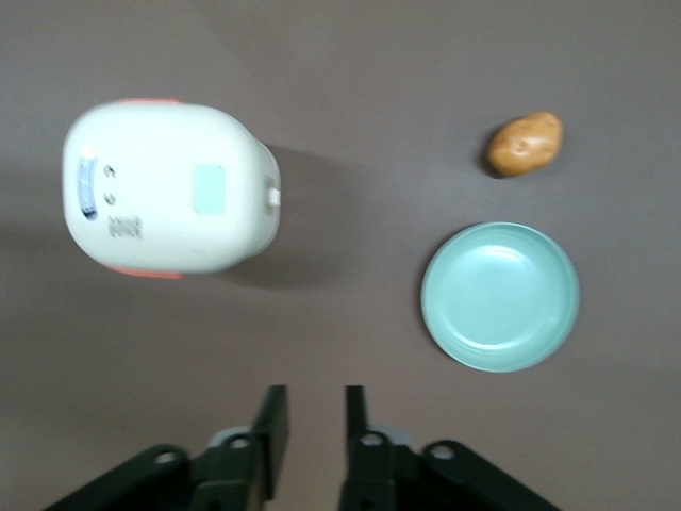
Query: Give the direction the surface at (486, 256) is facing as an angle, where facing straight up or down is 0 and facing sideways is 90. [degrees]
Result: 2
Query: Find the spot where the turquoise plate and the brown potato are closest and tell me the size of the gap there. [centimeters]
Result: 5.9
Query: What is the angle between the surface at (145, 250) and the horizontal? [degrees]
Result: 22
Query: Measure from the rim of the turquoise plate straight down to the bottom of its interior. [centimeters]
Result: 1.4
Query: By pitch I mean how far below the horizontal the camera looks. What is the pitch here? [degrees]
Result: 85
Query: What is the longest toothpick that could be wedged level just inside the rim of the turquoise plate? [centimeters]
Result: 18.8
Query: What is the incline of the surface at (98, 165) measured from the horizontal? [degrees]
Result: 1
